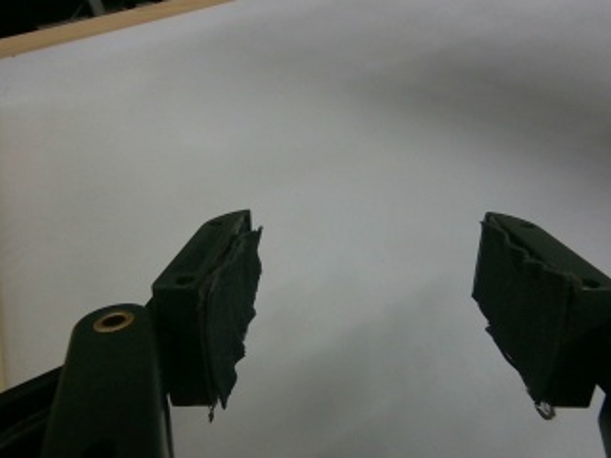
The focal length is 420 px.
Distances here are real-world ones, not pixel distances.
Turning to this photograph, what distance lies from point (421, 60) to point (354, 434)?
0.270 m

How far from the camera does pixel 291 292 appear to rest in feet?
0.594

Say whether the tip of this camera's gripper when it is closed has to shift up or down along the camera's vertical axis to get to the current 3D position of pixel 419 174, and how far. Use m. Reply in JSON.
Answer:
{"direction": "up", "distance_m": 0.038}

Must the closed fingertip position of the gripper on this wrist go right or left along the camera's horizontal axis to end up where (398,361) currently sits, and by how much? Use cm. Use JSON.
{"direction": "right", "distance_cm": 2.0}

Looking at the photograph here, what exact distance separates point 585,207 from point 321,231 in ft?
0.444

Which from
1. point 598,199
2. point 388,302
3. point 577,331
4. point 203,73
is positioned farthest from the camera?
point 203,73

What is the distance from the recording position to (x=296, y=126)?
10.25 inches

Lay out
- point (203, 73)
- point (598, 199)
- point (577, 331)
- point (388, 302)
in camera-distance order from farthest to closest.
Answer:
point (203, 73)
point (598, 199)
point (388, 302)
point (577, 331)

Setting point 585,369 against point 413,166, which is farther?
point 413,166

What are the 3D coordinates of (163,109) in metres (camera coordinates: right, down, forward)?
(-0.094, -0.079, 0.281)

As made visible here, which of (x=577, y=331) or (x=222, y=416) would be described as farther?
(x=222, y=416)

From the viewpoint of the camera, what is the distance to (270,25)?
359 mm

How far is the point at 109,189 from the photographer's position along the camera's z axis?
0.760 ft

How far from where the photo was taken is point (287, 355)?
16.2 cm

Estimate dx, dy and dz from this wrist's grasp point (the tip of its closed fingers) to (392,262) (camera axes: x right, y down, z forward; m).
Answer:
(0.024, 0.008, 0.075)

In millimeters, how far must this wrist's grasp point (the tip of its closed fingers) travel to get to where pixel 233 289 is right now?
41

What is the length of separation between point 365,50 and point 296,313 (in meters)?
0.235

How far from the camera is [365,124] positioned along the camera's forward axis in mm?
258

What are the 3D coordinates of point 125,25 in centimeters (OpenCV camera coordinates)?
(-15.9, -18.0, 37.3)

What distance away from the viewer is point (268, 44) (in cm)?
33.6

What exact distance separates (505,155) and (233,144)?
0.523ft

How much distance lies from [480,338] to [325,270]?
0.071 metres

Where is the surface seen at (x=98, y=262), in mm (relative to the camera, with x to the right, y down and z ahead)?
(-96, 16, 199)

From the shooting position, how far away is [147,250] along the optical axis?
20.2cm

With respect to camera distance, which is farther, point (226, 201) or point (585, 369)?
point (226, 201)

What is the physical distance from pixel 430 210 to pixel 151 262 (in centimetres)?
13.7

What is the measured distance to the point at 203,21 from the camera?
14.59 inches
